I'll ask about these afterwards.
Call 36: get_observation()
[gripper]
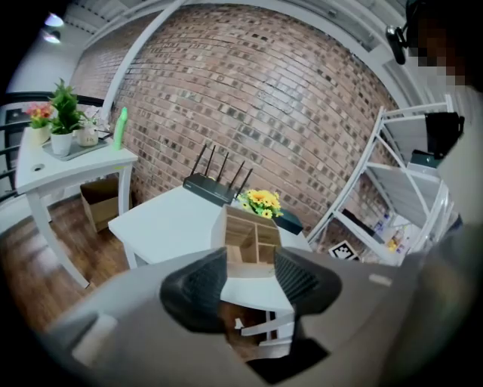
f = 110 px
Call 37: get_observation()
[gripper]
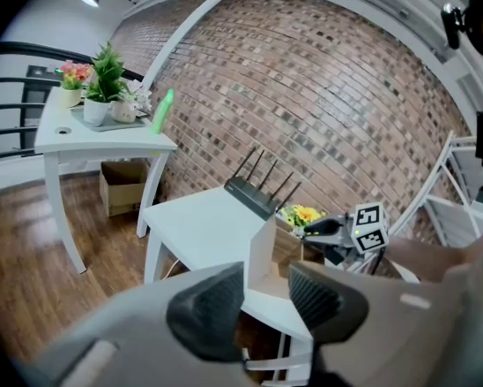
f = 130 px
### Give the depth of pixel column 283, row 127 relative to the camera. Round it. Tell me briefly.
Roughly 67 centimetres.

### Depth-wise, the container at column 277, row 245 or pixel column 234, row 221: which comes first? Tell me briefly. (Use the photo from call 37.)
The container at column 277, row 245 is closest.

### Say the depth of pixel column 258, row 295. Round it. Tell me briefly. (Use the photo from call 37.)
Around 24 centimetres.

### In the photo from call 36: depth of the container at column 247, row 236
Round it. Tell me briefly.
That's 33 centimetres.

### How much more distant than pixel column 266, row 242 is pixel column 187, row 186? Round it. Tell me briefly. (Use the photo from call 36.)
Something like 12 centimetres.

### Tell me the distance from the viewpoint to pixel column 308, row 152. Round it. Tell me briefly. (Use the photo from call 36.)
I'd say 64 centimetres.

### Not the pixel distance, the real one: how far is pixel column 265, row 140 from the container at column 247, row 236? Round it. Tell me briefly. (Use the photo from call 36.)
approx 55 centimetres

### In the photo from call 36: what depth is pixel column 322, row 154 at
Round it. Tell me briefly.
Approximately 64 centimetres.

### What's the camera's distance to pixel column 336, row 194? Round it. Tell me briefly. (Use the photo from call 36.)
I'd say 70 centimetres.

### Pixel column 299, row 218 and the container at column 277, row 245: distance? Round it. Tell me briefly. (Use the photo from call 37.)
approx 16 centimetres

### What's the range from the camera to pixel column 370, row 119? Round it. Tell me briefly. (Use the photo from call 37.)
Around 47 centimetres.

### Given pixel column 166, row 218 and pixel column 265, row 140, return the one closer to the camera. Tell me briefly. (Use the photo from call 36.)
The nearer one is pixel column 166, row 218.

